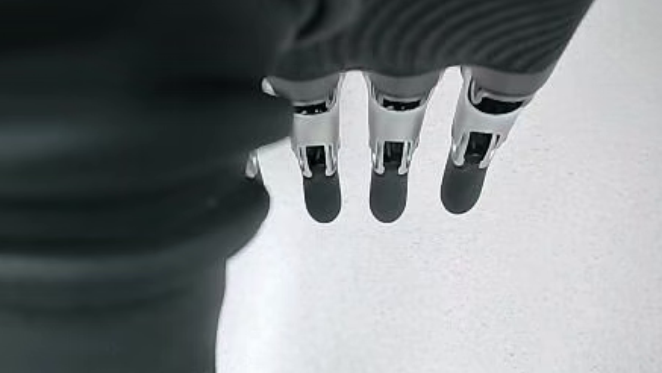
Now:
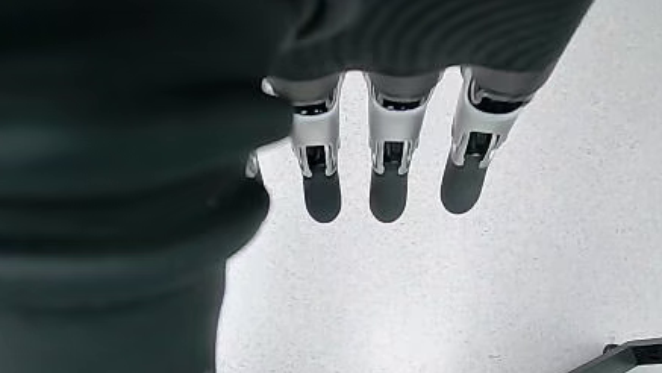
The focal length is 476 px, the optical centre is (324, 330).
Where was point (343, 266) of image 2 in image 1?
out of view
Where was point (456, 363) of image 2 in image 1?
out of view
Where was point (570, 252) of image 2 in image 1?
out of view
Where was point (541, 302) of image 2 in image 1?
out of view
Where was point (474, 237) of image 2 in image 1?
out of view
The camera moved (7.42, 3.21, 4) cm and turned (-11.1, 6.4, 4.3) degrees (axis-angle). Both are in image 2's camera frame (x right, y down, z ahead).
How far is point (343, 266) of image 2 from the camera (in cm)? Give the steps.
Match in image 1: out of view, so can't triangulate
Depth by eye ≈ 61.2 cm
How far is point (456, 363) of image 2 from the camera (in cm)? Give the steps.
Match in image 1: out of view, so can't triangulate
Depth by eye ≈ 63.4 cm
